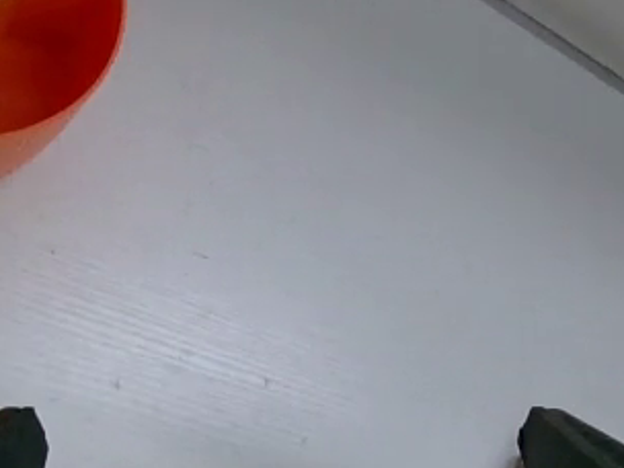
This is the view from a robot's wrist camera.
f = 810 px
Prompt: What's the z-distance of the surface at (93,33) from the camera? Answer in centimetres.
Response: Its depth is about 37.3 cm.

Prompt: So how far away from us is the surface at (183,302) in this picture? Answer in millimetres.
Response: I'd say 445 mm.

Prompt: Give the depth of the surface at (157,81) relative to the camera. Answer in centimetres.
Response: Roughly 47.1 cm from the viewpoint.

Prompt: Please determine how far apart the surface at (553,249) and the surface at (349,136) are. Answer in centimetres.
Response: The distance is about 19.4 cm.

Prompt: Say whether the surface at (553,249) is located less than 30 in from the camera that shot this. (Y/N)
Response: Y

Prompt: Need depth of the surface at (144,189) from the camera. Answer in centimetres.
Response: Maybe 45.0 cm.

